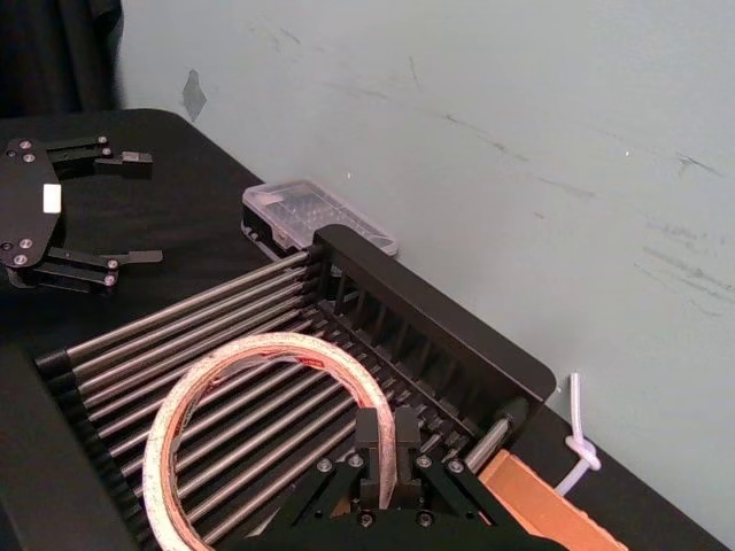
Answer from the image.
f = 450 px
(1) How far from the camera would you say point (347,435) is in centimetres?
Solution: 32.1
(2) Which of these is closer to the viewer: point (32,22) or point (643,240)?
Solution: point (643,240)
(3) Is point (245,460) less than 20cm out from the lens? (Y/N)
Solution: N.
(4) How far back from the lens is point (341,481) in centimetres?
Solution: 14.7
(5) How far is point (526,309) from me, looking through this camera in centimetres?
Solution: 38.8
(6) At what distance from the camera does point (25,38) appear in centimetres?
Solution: 75.3
